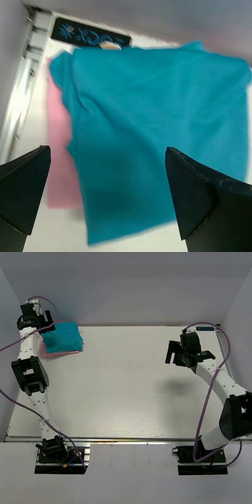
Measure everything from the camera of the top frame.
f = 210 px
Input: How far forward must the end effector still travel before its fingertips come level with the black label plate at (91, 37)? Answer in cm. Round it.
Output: It's 19 cm.
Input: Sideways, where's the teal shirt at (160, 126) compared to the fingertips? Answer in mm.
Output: Around 61 mm right.
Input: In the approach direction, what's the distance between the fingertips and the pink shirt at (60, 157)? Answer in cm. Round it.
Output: The pink shirt at (60, 157) is 6 cm ahead.
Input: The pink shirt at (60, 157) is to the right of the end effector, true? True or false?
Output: false
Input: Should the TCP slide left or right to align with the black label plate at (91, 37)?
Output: Should be left.
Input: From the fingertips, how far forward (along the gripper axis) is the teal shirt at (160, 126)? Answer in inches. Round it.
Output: 3 in ahead.
